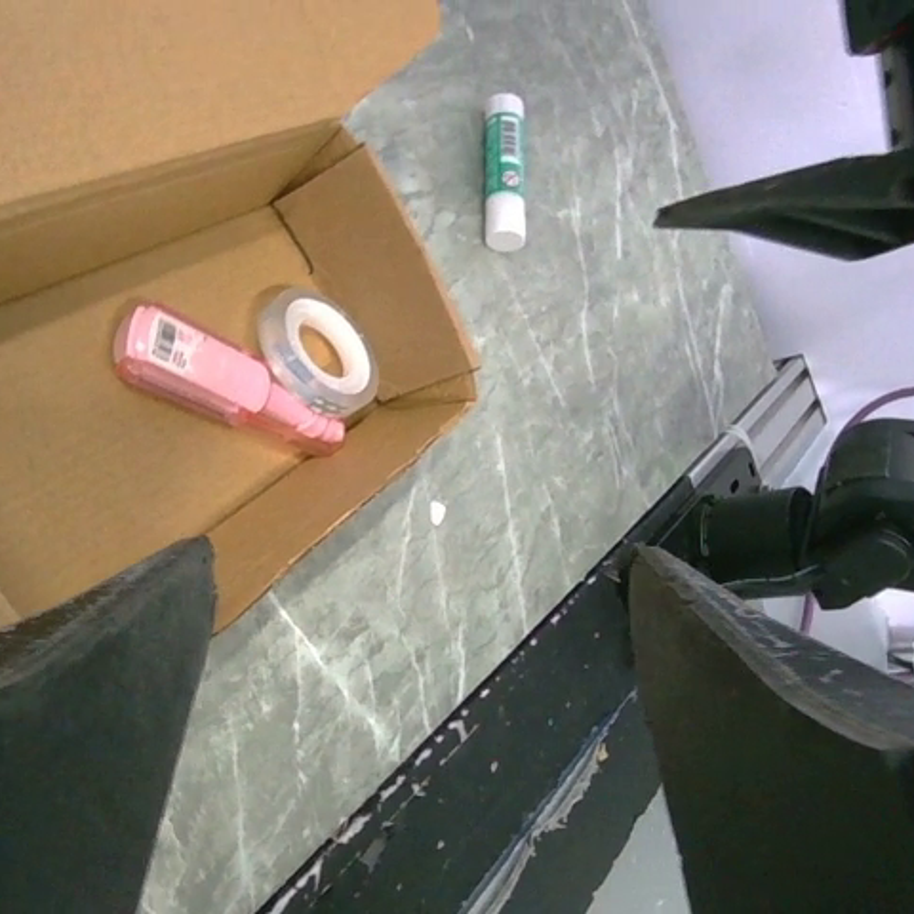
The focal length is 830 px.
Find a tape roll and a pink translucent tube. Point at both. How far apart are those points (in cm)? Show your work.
Tape roll: pixel (339, 395), depth ≈ 29.0 cm
Pink translucent tube: pixel (178, 362), depth ≈ 25.1 cm
Offset in the image plane ≈ 4.5 cm
Depth offset = 29.0 − 25.1 = 3.9 cm
Distance = √(offset in the image plane² + depth offset²) = √(4.5² + 3.9²) = 6.0 cm
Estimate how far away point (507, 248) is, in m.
0.411
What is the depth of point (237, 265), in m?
0.293
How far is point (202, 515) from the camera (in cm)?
26.4
